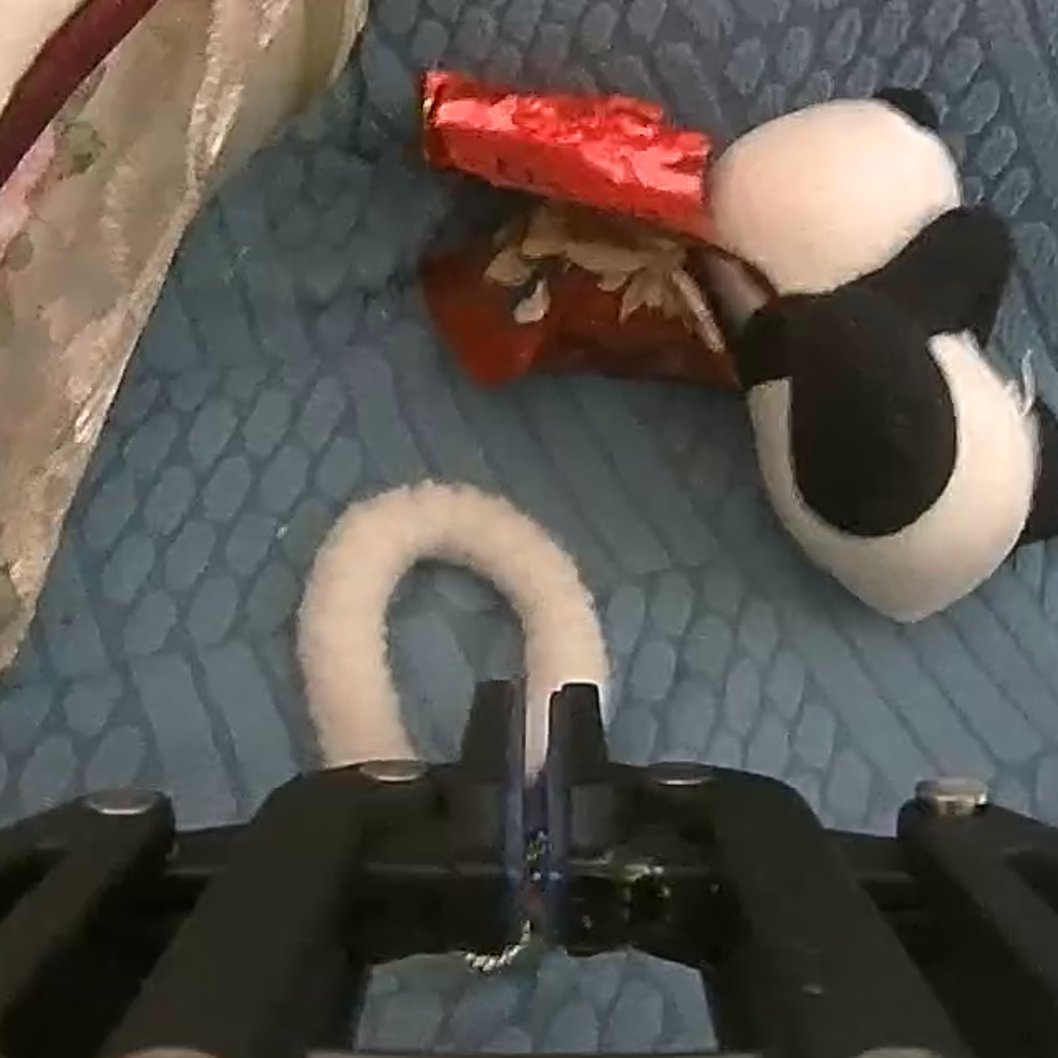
Operator: On the horizontal interval spanning the centers of the white fluffy loop keychain and the red foil wrapper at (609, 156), which end, right or left, is the white fluffy loop keychain at?
[A] right
[B] left
Robot: B
Operator: Which would be the incorrect pick if the instruction was 'take the one on the right in this view', the white fluffy loop keychain or the red foil wrapper?
[A] the white fluffy loop keychain
[B] the red foil wrapper
Robot: A
Operator: If this photo were turned upside down, which would then appear lower in it: the red foil wrapper or the white fluffy loop keychain?
[A] the red foil wrapper
[B] the white fluffy loop keychain
Robot: A
